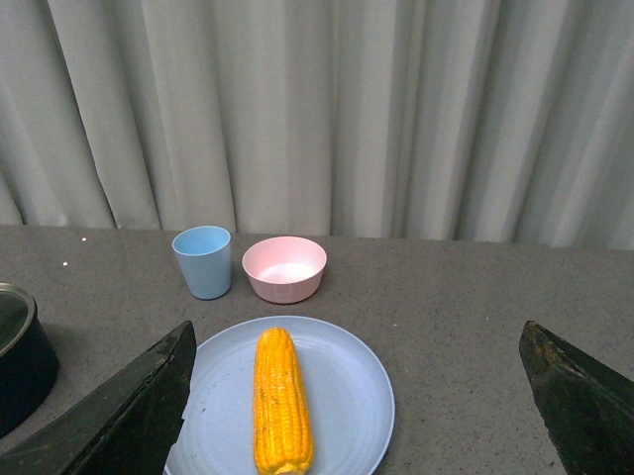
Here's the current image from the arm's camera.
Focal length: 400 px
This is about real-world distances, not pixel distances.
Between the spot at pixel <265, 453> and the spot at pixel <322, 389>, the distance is 4.3 in.
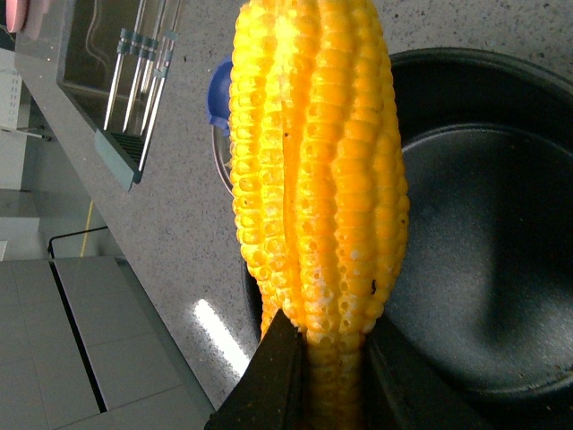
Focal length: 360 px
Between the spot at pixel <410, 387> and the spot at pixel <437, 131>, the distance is 6.3 in.
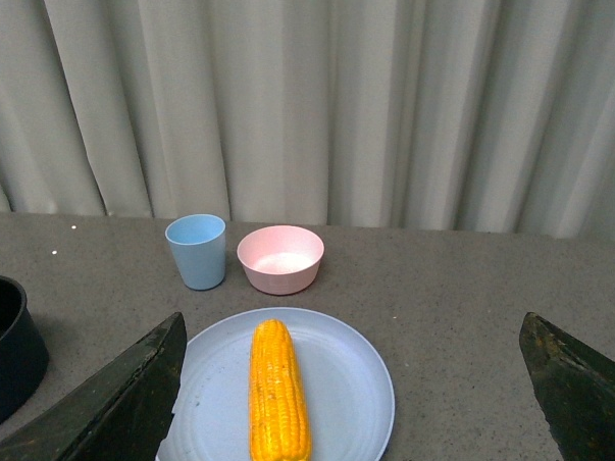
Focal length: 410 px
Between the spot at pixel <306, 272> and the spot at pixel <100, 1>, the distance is 18.2 in.
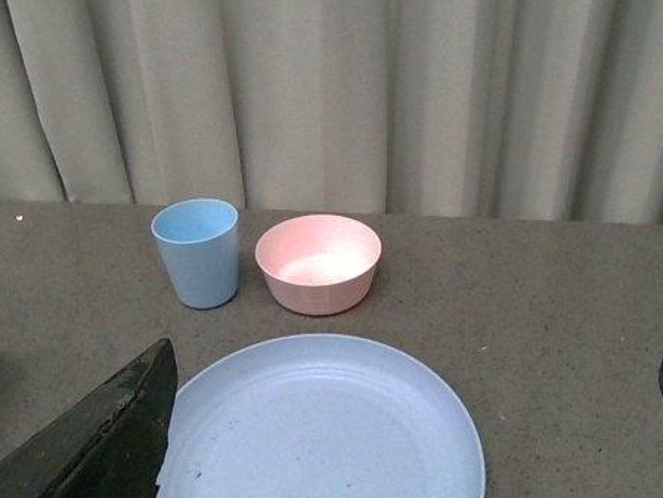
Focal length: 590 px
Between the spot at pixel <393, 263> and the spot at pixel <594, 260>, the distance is 8.5 in.
